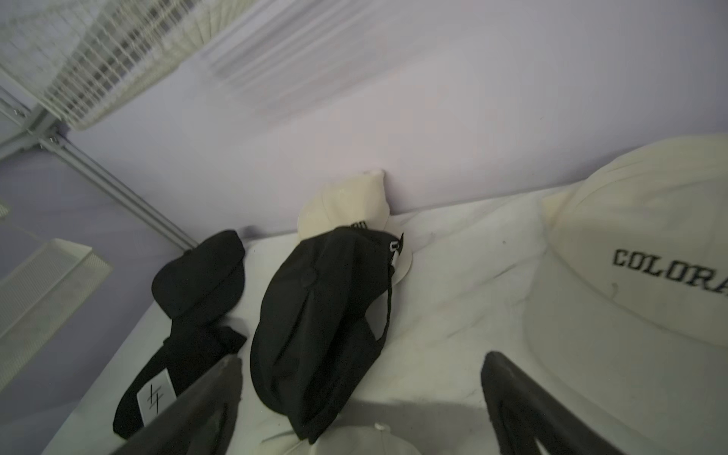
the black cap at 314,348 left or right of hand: left
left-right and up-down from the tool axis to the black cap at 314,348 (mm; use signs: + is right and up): (-41, -105)
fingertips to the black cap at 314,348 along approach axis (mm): 92
